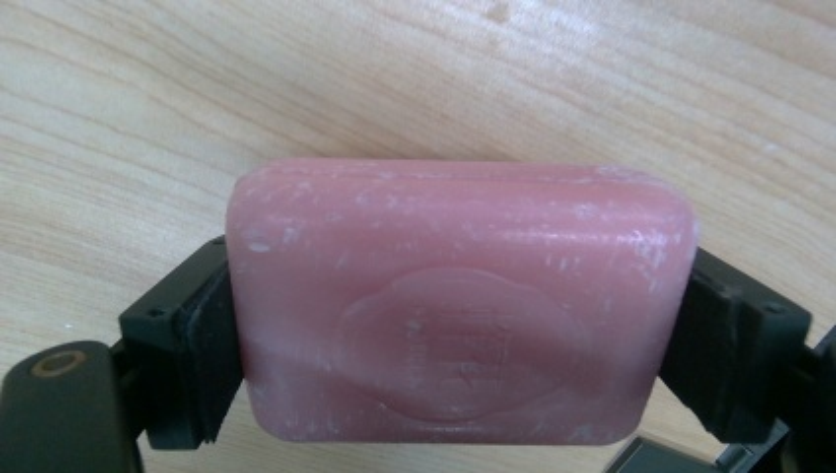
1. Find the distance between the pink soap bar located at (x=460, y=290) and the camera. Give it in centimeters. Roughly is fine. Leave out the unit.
7
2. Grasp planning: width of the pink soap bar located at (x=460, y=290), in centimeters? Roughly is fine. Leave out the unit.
5
